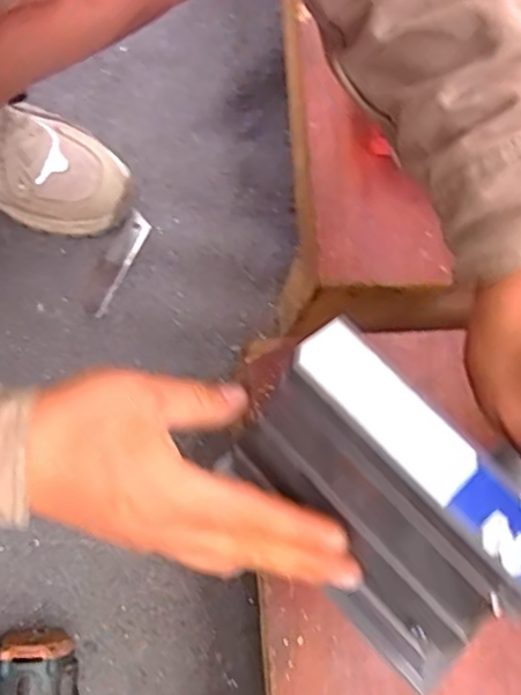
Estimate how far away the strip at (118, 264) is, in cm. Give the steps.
Edge pixels: (142, 214), (87, 312)
Actual span ≈ 10.6 cm
Span in the image = √((142 − 87)² + (312 − 214)²) = 112 px
Focal length ≈ 680 px
Depth = focal length × actual span / span in the image = 680 × 10.6 / 112 = 64.4 cm
